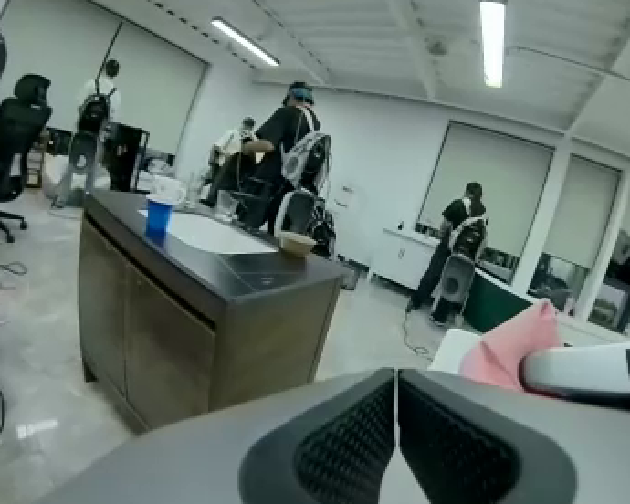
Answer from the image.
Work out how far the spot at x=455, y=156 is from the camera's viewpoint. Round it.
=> 355 centimeters
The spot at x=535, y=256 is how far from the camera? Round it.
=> 290 centimeters
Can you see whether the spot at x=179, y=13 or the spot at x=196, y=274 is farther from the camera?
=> the spot at x=179, y=13
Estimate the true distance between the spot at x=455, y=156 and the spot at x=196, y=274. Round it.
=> 405 centimeters
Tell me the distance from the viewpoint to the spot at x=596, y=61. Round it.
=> 130 centimeters
